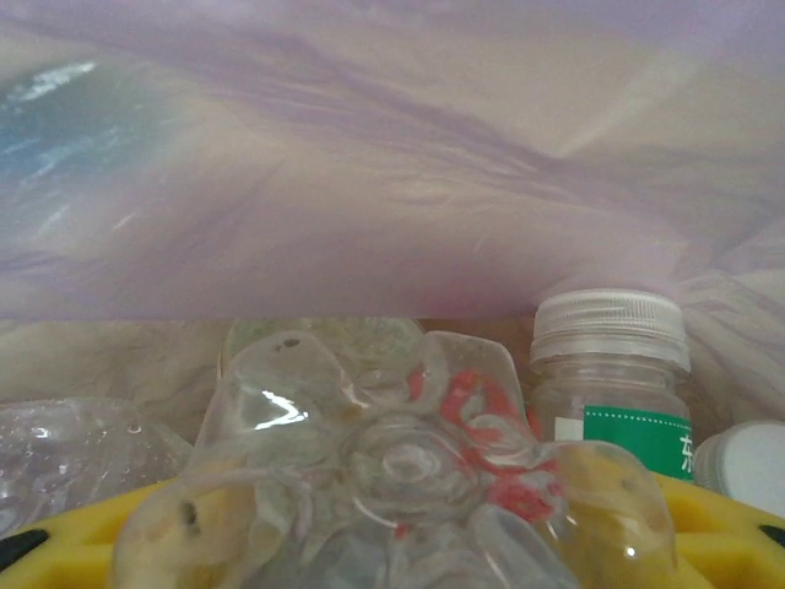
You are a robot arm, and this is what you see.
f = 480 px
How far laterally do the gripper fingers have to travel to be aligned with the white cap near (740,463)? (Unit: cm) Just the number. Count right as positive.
+8.6
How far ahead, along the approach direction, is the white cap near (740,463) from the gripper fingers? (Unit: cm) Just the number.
2.0
